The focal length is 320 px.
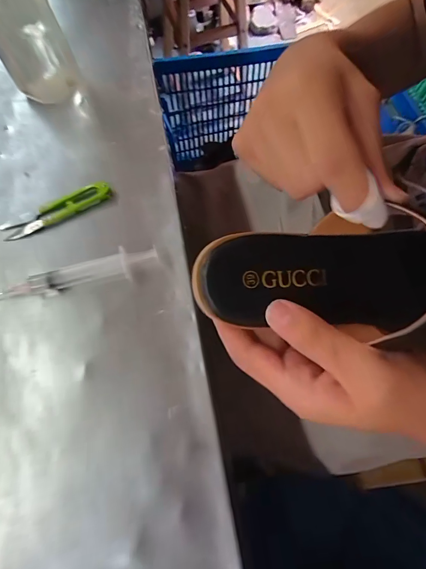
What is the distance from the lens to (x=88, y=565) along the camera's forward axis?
0.736 feet

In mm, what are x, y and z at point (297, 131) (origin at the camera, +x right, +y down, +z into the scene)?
(45, -84, 162)

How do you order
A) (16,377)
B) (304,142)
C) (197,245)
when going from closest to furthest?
(304,142) → (16,377) → (197,245)

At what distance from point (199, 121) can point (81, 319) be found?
947 millimetres

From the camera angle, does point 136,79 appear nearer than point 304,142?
No

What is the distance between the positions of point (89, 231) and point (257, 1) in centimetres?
168.6

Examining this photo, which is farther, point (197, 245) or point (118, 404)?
point (197, 245)

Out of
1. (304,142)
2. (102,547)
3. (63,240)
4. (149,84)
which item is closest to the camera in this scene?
(304,142)

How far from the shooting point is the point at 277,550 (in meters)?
0.504

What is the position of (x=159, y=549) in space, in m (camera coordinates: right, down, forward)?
(-0.035, 0.162, 0.227)

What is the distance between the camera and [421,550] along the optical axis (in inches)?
19.43

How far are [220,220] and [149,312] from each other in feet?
0.758

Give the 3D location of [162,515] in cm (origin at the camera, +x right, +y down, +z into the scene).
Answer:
(-3.3, 14.5, 23.1)

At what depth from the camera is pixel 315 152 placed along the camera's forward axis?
0.160m

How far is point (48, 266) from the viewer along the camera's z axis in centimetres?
27.6

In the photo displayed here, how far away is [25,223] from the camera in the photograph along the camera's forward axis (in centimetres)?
28.2

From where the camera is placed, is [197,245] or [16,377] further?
[197,245]

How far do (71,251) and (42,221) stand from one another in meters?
0.039

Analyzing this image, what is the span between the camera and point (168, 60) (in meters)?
0.816

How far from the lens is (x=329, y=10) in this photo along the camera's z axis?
1.410 metres

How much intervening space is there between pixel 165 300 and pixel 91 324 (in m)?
0.062

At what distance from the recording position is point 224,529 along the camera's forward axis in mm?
229

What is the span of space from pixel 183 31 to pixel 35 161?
3.906ft
